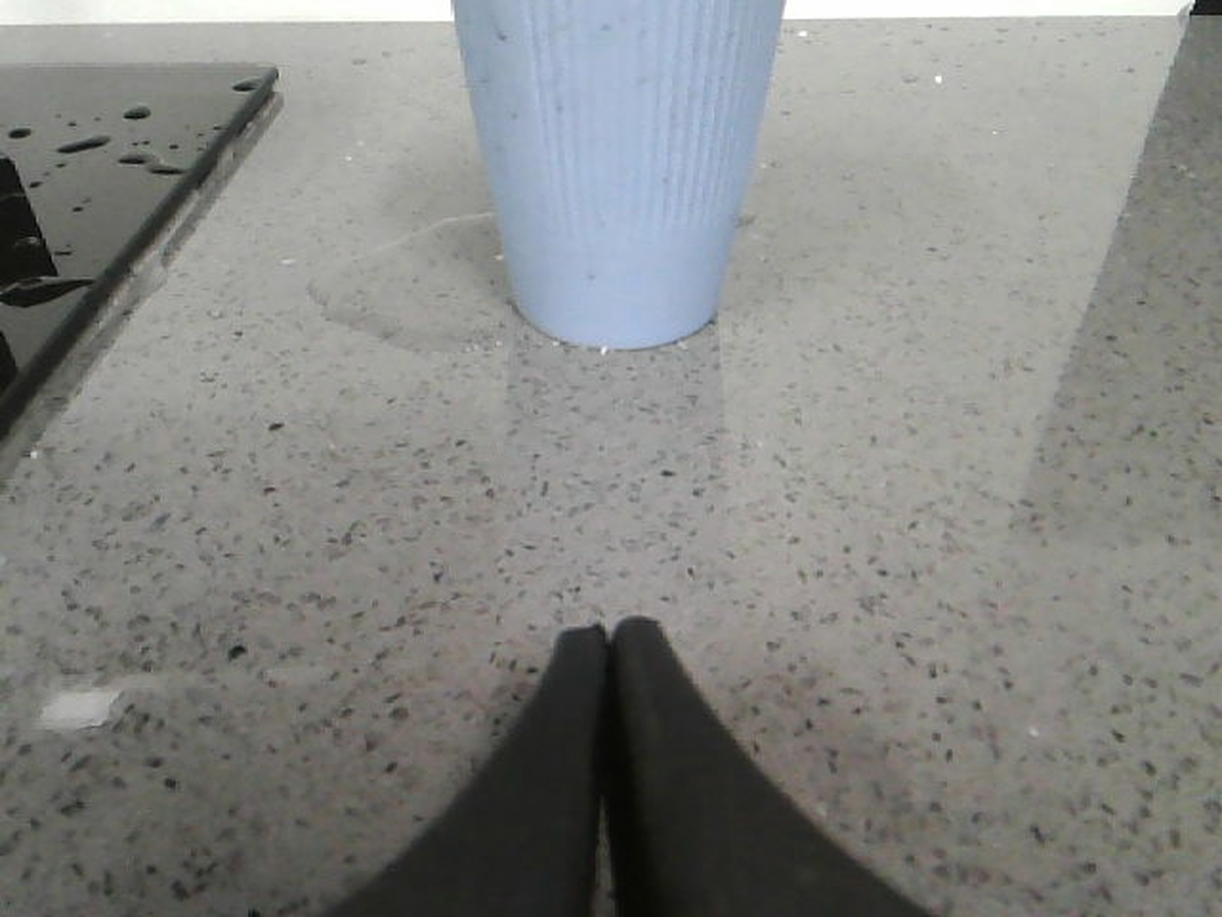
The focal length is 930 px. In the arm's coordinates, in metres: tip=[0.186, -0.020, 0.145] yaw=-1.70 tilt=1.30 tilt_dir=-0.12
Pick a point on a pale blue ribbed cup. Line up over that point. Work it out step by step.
Pale blue ribbed cup: pixel (615, 161)
Where the gripper would land: (632, 827)
Gap right in the picture: about 0.002 m
Gap up in the picture: about 0.121 m
Picture right, in the arm's axes = (cos(yaw), sin(yaw)) = (cos(-1.70), sin(-1.70)) = (-0.129, -0.992)
Picture up, in the arm's axes = (-sin(yaw), cos(yaw)) = (0.992, -0.129)
Move = gap right * picture right + gap up * picture up = 0.002 * (-0.129, -0.992) + 0.121 * (0.992, -0.129) = (0.120, -0.018) m
New position = tip + move = (0.186, -0.020) + (0.120, -0.018) = (0.306, -0.038) m
Length of the move = sqrt(0.120^2 + (-0.018)^2) = 0.121 m
Lined up already (within 0.02 m)? 0.121 >= 0.02, so no
